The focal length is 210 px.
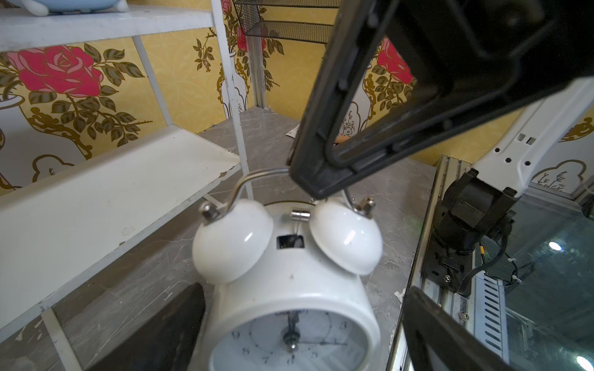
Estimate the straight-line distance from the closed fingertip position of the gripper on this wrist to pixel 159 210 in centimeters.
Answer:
22.2

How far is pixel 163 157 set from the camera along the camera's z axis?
1.054 feet

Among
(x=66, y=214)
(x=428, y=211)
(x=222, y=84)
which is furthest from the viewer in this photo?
(x=222, y=84)

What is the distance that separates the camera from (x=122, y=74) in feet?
1.727

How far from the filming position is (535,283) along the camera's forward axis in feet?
1.167

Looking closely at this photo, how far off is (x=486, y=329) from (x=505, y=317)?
0.043m

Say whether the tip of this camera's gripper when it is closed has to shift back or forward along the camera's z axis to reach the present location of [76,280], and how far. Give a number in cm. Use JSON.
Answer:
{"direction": "forward", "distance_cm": 9.2}

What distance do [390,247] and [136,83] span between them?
731 millimetres

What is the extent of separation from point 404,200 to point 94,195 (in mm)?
553

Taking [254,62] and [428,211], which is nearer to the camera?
[428,211]

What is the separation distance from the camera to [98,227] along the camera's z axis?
0.225 metres

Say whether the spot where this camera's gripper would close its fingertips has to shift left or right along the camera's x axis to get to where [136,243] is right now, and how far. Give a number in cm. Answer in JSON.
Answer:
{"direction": "left", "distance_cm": 17.3}

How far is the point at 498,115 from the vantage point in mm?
60

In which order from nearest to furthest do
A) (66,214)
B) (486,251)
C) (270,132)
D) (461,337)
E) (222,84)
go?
(461,337), (66,214), (486,251), (270,132), (222,84)

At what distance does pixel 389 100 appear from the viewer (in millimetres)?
639

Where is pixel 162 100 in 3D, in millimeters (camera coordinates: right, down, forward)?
(-246, -134, 374)

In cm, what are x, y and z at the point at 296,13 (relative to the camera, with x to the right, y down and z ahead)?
(-0.8, -50.3, 66.9)

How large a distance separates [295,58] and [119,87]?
538mm

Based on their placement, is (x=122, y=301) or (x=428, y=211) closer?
(x=122, y=301)

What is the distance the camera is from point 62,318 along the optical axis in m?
0.305

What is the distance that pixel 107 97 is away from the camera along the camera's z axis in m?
0.517

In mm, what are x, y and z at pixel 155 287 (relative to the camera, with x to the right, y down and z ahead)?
(-233, 164, 337)

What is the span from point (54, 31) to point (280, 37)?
68.9 cm

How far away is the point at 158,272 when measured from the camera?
1.166 feet

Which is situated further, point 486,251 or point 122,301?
point 486,251

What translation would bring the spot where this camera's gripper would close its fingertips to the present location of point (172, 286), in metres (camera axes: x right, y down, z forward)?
(-0.206, 0.114, 0.243)

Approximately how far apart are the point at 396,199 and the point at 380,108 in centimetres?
31.5
